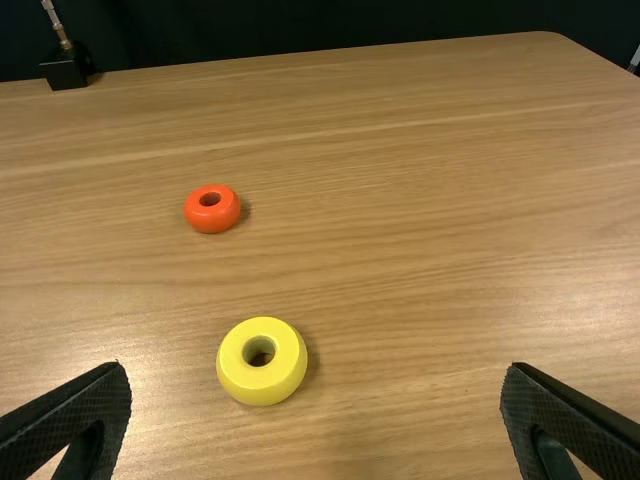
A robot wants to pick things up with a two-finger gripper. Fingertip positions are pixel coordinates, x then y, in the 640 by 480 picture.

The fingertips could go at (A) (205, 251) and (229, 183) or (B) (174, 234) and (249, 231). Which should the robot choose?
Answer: A

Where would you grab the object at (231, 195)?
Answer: [[173, 225], [254, 204]]

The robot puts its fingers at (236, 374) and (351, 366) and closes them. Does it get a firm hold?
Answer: No

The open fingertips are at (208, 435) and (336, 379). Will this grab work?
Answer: No

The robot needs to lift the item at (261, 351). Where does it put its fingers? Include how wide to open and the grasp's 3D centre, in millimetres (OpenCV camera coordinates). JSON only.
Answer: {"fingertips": [[201, 389], [324, 349]], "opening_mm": 71, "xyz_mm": [-27, 71, 216]}

